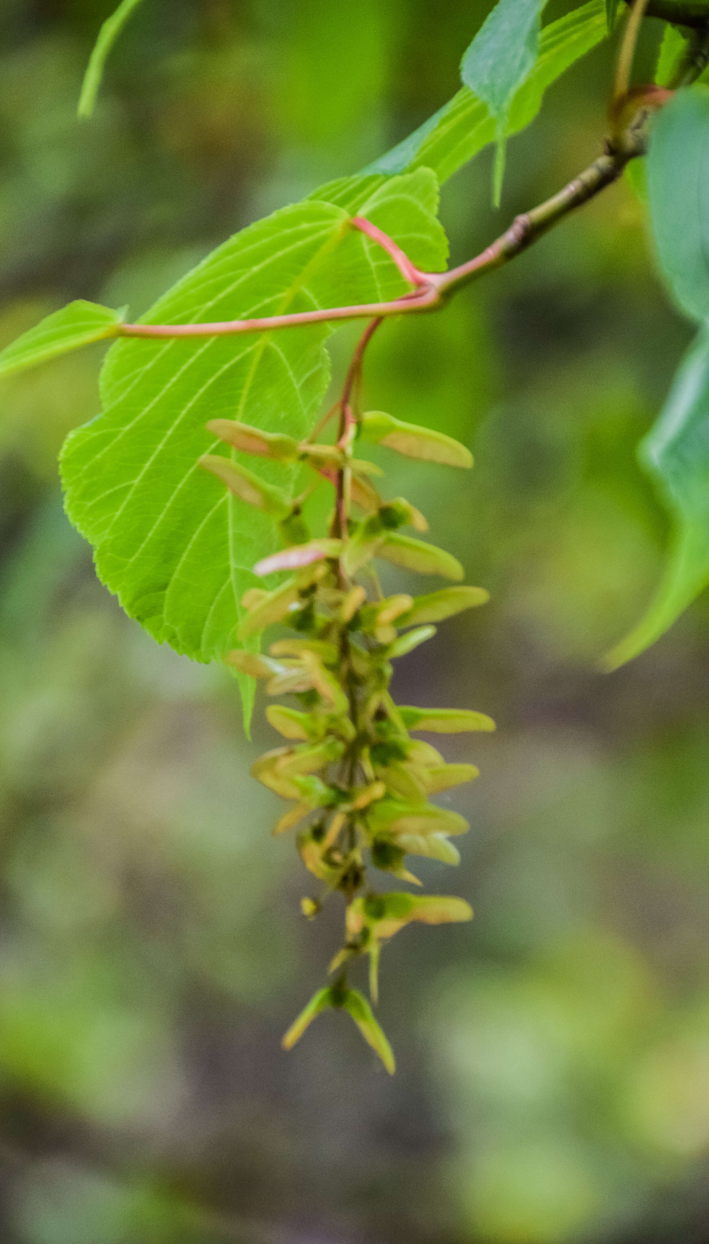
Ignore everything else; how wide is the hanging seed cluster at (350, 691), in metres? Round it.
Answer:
About 0.03 m across.
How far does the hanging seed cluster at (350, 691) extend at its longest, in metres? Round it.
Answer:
I'd put the hanging seed cluster at (350, 691) at 0.09 m.
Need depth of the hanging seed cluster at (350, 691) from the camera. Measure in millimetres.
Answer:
The camera is 191 mm from the hanging seed cluster at (350, 691).
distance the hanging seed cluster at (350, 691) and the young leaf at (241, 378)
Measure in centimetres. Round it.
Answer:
6 cm or so.
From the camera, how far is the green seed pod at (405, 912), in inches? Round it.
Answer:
It's 8 in away.
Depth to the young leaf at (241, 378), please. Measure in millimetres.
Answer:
Its depth is about 218 mm.
